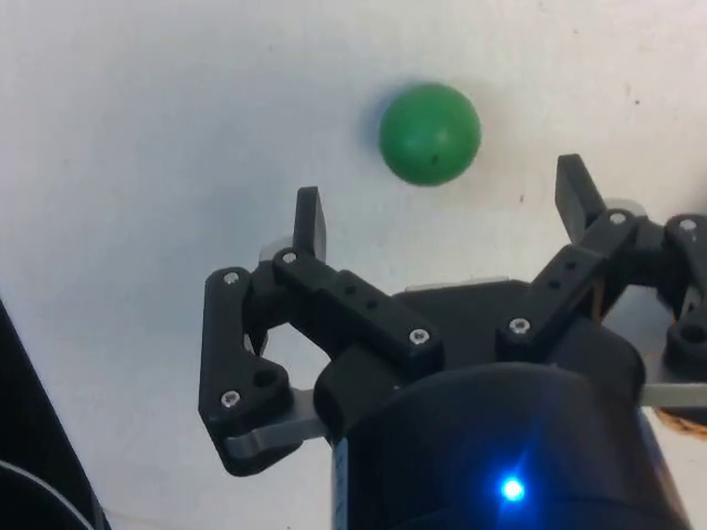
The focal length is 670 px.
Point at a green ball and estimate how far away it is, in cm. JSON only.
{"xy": [430, 133], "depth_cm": 27.7}
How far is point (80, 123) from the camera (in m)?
0.32
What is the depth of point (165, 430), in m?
0.49
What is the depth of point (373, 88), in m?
0.31
